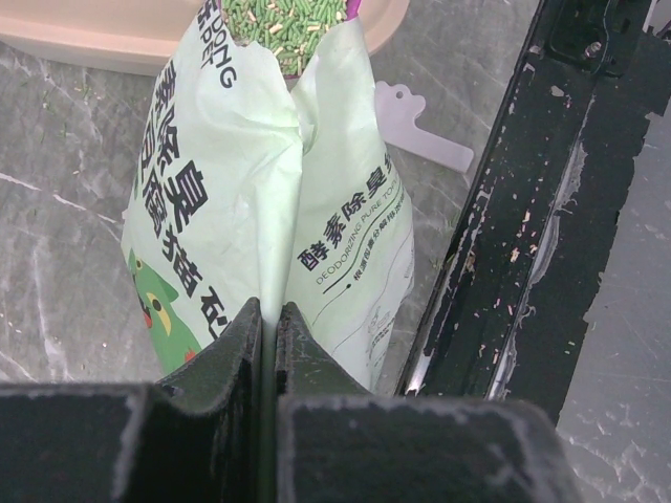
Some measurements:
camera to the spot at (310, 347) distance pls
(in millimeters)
100 mm
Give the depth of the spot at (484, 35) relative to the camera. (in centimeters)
40.7 cm
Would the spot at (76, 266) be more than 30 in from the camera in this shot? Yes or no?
no
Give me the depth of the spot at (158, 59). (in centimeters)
29.6 cm
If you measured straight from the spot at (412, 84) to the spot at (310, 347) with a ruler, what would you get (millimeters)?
345 mm
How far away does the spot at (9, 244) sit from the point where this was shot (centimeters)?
34.7 cm
